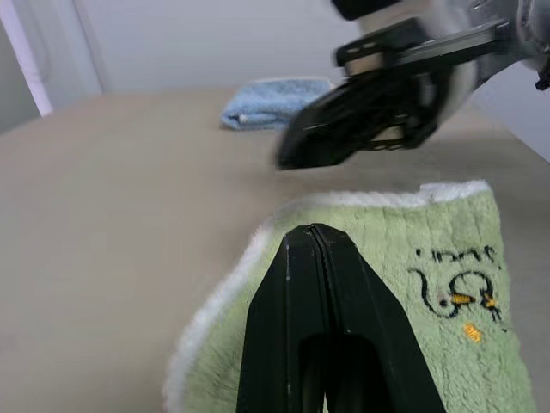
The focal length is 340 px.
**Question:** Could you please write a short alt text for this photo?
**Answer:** A robot's wrist camera looks over a table with cloths on it while another robotic gripper reaches in.

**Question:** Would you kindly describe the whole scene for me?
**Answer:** A light green cloth with white edging and a small embroidered design lies on a plain greyish-tan surface, with a folded blue cloth further back. Black gripper fingers point in from the bottom of the view, and a second, blurry robotic gripper comes in from the upper right. A pale wall is behind the surface.

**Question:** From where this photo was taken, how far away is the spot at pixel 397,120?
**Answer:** 182 mm

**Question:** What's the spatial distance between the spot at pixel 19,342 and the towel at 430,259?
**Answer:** 227 mm

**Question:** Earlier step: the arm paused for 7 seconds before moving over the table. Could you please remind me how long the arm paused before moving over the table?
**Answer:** 7 seconds

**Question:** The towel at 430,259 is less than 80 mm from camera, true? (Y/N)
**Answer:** N

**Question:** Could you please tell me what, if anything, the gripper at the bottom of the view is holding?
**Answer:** It doesn't appear to be holding anything; its closed black fingers are in front of the green cloth.

